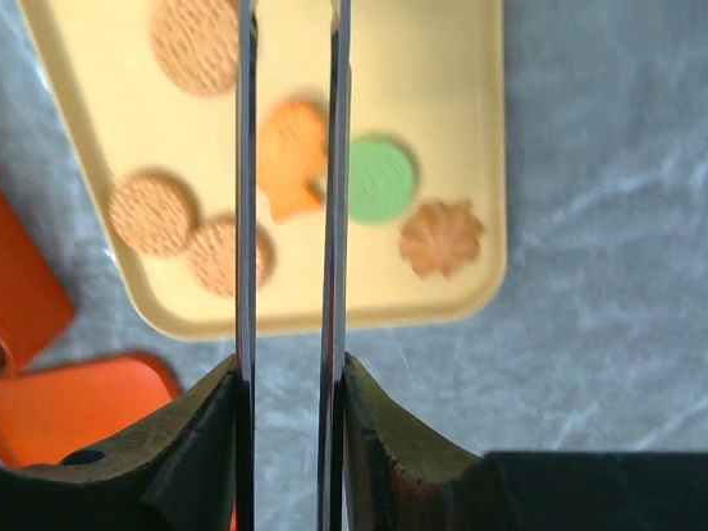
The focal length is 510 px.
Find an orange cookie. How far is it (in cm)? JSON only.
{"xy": [150, 205], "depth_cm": 28.1}
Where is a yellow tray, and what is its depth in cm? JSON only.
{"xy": [425, 56], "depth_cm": 23.2}
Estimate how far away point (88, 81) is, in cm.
26.4
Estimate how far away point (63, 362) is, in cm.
36.6
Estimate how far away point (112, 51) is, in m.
0.26
